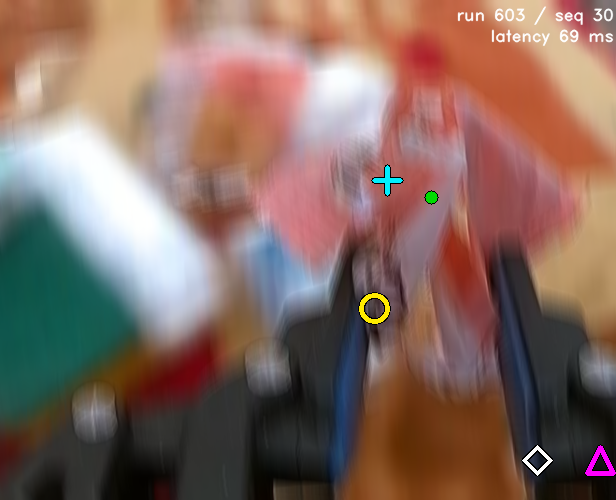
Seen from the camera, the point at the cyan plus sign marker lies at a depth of 11.1 cm.
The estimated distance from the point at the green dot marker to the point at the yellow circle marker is 2.4 cm.
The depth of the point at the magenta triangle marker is 6.6 cm.
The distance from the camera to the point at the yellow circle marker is 10.8 cm.
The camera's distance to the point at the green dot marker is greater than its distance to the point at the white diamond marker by 3.8 cm.
